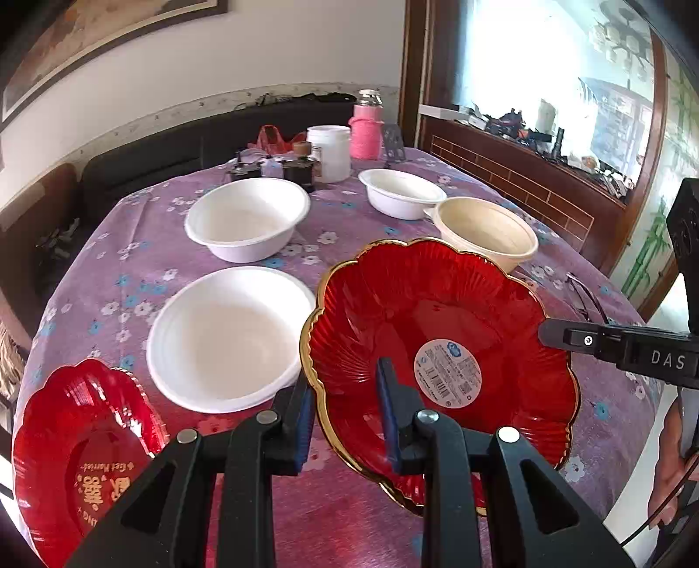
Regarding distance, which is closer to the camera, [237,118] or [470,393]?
[470,393]

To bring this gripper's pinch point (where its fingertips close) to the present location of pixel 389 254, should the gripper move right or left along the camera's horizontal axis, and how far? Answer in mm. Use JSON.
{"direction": "right", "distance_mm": 25}

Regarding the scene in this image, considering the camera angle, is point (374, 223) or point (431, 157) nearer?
point (374, 223)

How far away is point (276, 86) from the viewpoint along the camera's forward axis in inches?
49.20

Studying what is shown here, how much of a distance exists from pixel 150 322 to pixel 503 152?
1259mm

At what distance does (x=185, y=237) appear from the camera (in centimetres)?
34.5

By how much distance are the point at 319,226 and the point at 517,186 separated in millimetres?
976

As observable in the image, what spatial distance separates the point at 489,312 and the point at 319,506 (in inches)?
6.79

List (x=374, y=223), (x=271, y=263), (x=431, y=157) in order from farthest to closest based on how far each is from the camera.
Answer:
1. (x=431, y=157)
2. (x=374, y=223)
3. (x=271, y=263)

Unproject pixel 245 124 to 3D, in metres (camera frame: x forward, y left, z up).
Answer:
(1.174, 0.567, 0.934)

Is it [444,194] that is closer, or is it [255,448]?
[255,448]

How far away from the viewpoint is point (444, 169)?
58.2 cm

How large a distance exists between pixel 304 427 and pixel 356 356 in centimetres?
6.1

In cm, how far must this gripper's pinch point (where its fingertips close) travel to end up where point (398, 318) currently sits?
4.9

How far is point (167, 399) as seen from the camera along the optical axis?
0.17m

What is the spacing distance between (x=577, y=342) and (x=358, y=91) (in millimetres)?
1962

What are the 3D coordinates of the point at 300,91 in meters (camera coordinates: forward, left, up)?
(1.330, 0.310, 1.298)

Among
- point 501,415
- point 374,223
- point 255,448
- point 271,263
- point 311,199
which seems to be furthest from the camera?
point 311,199

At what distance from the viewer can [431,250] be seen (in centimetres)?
17.3

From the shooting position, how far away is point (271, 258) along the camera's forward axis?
307 mm

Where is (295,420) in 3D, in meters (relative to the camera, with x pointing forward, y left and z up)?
(0.079, 0.017, -0.041)

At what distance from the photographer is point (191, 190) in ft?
1.60

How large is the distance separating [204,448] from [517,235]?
404 mm

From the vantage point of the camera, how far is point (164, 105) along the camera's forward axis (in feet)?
3.31

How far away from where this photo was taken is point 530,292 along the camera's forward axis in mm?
158

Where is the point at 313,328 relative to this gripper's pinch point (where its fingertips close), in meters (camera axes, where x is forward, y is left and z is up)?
(-0.015, 0.015, 0.020)

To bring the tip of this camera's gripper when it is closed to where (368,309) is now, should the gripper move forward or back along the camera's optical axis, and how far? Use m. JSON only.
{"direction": "forward", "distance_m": 0.025}
